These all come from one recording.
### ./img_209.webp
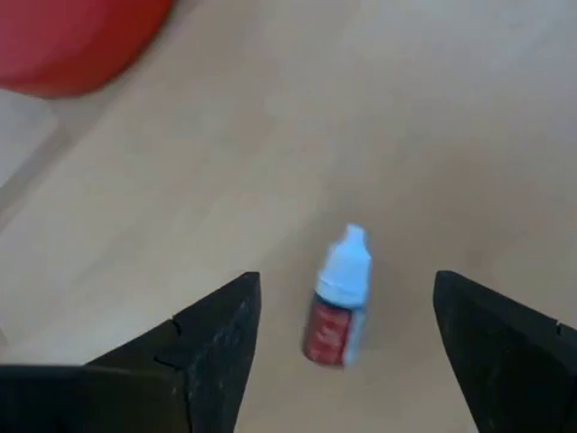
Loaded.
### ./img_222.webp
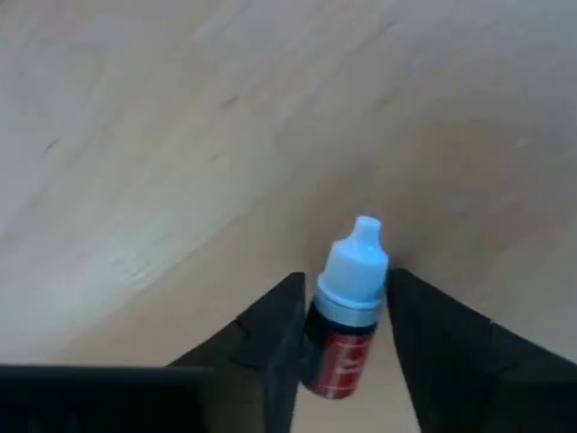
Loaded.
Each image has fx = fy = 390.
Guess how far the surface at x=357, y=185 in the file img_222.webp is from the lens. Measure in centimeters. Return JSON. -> {"value_cm": 10.8}
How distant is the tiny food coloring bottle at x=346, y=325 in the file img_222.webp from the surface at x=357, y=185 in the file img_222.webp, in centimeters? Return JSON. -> {"value_cm": 3.8}
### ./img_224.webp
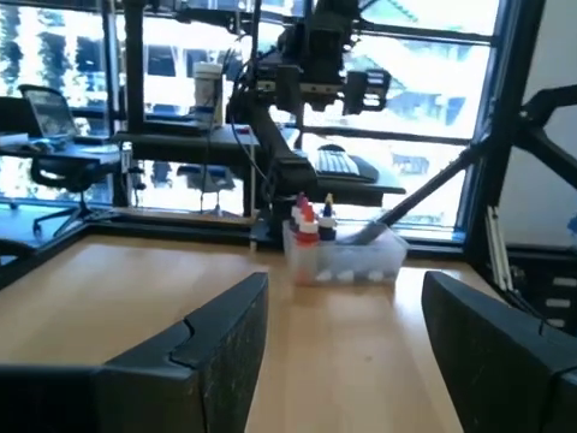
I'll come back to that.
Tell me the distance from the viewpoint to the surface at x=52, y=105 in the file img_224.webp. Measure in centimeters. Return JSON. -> {"value_cm": 214.3}
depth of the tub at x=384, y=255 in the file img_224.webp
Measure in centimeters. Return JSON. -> {"value_cm": 59.9}
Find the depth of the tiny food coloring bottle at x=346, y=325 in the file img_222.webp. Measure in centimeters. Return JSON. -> {"value_cm": 9.7}
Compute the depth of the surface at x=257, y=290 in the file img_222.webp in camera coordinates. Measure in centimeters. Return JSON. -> {"value_cm": 12.7}
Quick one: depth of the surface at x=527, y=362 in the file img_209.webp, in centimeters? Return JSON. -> {"value_cm": 6.5}
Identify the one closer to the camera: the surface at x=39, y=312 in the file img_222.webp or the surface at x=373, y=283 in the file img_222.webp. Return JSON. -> {"value": "surface at x=373, y=283 in the file img_222.webp"}
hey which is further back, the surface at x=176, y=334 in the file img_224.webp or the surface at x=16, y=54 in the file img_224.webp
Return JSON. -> {"value": "surface at x=16, y=54 in the file img_224.webp"}
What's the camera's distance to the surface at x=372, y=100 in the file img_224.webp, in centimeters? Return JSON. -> {"value_cm": 51.7}
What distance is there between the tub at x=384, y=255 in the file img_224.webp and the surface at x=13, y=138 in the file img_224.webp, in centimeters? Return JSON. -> {"value_cm": 187.7}
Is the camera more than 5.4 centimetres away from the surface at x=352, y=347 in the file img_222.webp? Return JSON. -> {"value": true}
